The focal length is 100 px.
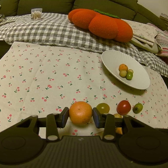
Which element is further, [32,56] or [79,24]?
[79,24]

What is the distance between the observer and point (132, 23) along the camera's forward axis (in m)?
0.594

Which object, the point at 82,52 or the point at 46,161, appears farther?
the point at 82,52

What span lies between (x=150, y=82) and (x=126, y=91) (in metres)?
0.196

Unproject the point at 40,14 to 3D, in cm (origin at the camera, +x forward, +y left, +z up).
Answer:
(43.4, 26.2, 43.2)

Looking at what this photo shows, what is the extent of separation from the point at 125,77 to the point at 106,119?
0.290 metres

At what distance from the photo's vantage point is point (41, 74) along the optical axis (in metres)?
0.260

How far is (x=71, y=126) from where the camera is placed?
0.188 m

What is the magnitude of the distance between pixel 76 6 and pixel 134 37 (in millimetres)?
572

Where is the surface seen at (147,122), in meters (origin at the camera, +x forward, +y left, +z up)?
(0.230, -0.196, -0.116)

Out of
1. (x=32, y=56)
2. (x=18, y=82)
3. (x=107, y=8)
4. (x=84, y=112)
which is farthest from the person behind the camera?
(x=107, y=8)

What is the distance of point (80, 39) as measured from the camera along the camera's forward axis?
38.0cm

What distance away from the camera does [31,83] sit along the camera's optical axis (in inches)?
9.14

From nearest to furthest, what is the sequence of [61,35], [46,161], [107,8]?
[46,161] < [61,35] < [107,8]

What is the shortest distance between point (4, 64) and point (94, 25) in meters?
0.378

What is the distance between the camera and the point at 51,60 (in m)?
0.313

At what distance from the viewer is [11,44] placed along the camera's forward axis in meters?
0.331

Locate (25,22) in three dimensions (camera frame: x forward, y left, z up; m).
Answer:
(0.365, 0.303, 0.330)

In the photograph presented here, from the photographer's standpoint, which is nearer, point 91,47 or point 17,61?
point 17,61

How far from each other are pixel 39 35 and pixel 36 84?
0.811ft

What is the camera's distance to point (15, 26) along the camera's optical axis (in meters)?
0.329

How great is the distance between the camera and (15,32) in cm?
31.9

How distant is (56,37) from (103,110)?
1.101 ft
